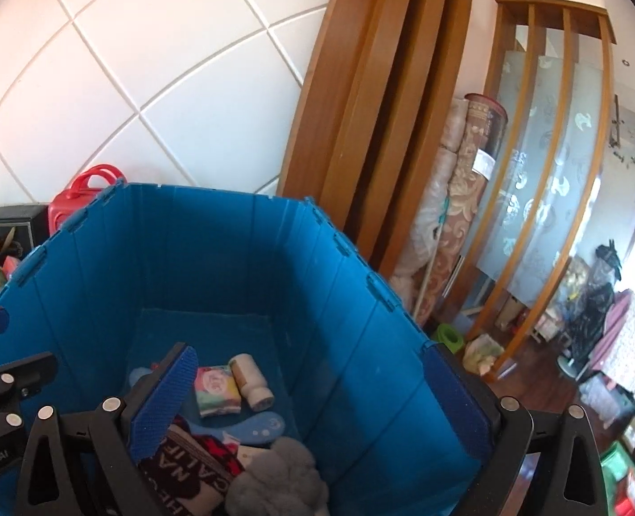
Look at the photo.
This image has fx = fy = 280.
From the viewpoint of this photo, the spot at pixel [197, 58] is 20.7 in away.
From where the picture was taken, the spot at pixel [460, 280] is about 47.9 in away.
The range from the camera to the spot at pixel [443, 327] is 47.3 in.
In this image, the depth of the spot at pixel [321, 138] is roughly 27.4 in.
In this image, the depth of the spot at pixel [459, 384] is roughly 3.0 in.
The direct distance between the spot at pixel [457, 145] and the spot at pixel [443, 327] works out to 32.5 in.
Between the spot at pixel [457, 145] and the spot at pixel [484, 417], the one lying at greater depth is the spot at pixel [457, 145].
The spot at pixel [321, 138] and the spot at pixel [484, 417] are 29.0 in apart.
